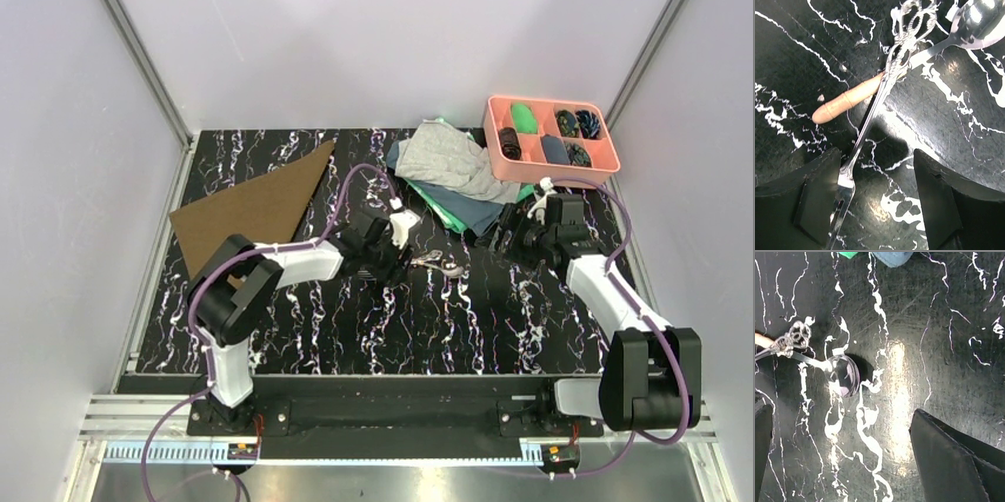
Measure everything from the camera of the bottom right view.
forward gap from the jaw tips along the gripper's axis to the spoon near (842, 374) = 3.2 inches.
